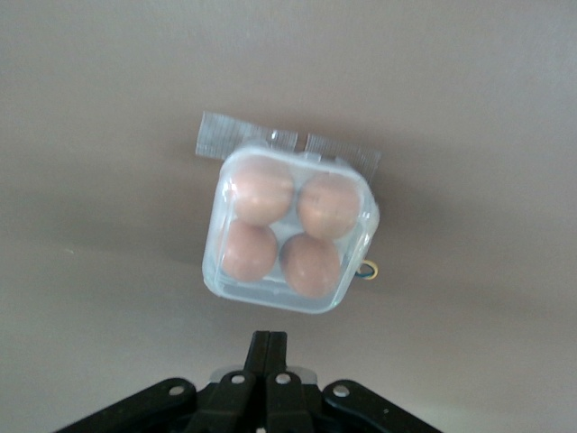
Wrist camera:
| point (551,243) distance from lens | 0.30 m. |
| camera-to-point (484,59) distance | 0.23 m. |
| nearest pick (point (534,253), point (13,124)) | Point (13,124). |
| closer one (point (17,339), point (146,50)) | Point (146,50). |
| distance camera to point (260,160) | 0.22 m. |
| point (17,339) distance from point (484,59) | 0.44 m. |
